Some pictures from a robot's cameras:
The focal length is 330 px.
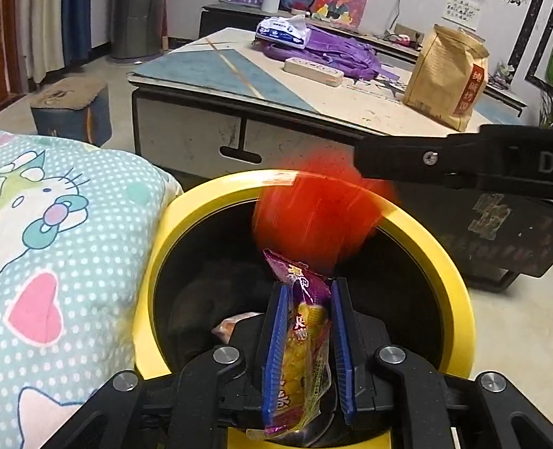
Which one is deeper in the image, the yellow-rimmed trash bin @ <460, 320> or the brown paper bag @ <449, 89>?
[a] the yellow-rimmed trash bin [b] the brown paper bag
b
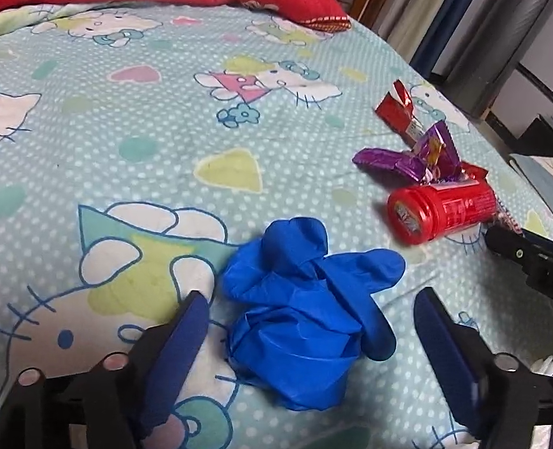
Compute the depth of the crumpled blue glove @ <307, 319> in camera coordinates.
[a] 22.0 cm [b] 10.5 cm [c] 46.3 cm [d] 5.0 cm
b
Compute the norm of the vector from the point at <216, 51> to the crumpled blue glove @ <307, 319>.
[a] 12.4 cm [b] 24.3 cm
b
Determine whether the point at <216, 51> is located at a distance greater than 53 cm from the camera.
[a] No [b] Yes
a
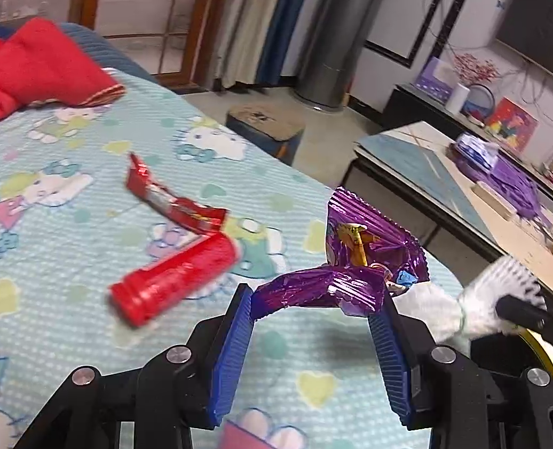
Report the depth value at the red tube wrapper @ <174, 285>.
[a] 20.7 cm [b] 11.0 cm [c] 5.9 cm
a
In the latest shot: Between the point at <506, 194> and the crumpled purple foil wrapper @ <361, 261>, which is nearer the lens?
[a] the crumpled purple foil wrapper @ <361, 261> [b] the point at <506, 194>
a
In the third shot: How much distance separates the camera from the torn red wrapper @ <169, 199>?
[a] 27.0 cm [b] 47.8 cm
a
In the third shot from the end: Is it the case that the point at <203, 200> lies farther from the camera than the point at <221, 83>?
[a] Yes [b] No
b
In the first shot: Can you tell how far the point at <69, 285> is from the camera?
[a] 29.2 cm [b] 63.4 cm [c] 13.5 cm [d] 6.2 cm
c
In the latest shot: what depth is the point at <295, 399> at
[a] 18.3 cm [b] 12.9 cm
a
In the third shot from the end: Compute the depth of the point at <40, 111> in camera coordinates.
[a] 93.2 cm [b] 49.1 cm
a
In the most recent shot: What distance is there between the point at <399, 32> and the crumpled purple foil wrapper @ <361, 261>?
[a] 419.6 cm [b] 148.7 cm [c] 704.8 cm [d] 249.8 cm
d
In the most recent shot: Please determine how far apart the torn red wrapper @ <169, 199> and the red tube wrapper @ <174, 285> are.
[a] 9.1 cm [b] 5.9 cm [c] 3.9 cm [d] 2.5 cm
a
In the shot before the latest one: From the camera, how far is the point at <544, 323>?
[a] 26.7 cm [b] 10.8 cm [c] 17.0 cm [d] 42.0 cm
c
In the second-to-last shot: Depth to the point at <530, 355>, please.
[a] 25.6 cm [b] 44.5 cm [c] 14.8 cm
c
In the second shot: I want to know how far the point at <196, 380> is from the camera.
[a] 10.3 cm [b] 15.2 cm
a
